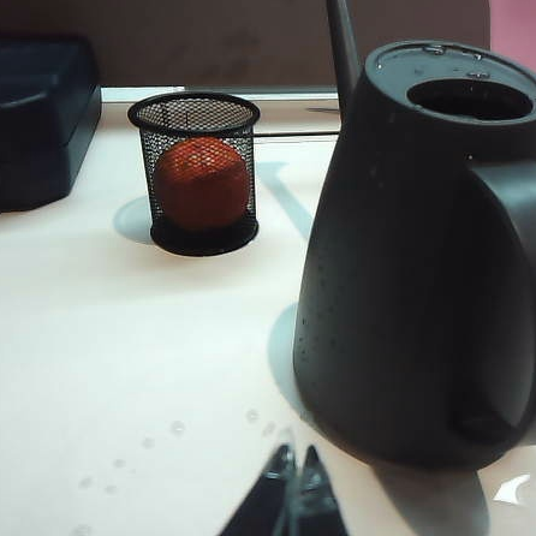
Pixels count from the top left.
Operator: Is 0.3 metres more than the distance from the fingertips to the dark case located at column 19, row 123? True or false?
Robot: false
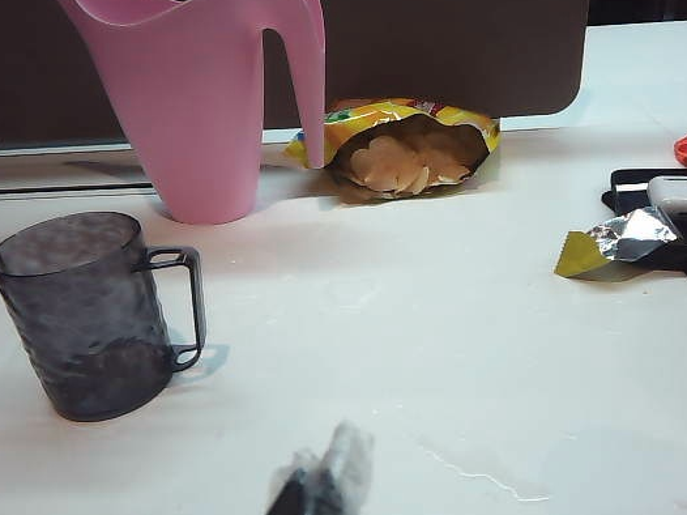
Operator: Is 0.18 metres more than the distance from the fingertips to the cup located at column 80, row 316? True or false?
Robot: false
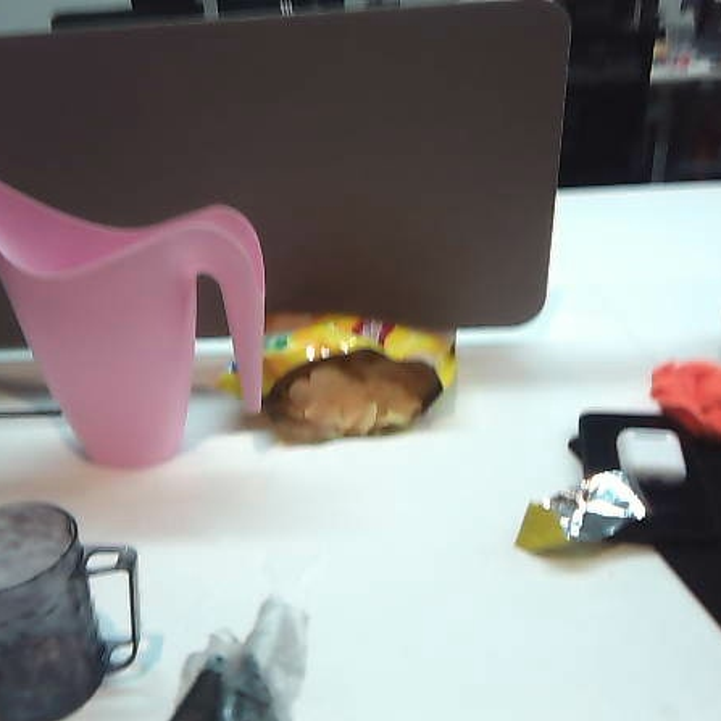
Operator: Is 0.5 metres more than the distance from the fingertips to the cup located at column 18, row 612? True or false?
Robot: true
